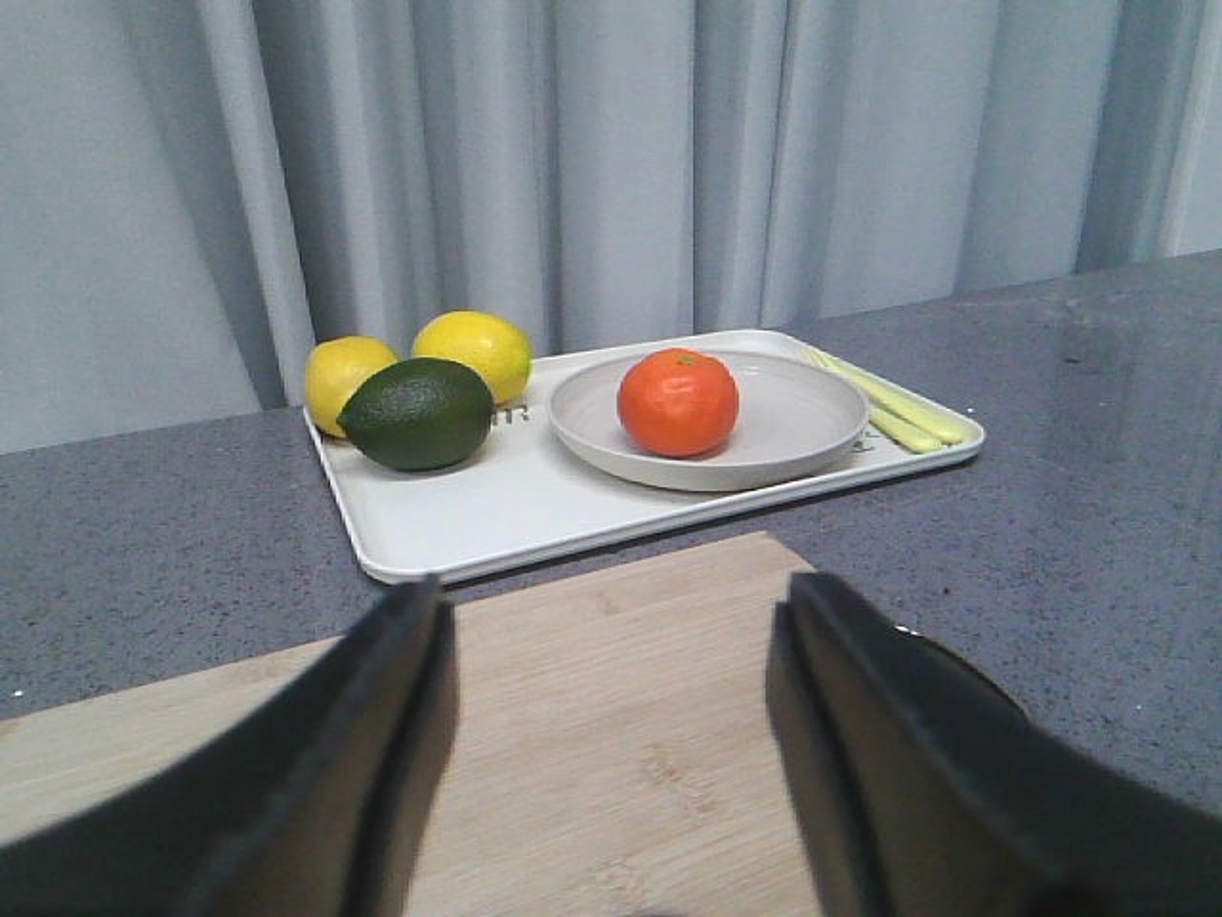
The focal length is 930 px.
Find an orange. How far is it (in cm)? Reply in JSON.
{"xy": [676, 402], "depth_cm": 52.8}
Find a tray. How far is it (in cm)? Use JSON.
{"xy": [524, 505], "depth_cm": 51.0}
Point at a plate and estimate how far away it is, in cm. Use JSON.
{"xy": [804, 415], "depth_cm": 62.1}
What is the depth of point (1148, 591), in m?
0.428
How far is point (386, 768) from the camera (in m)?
0.091
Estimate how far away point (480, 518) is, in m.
0.496
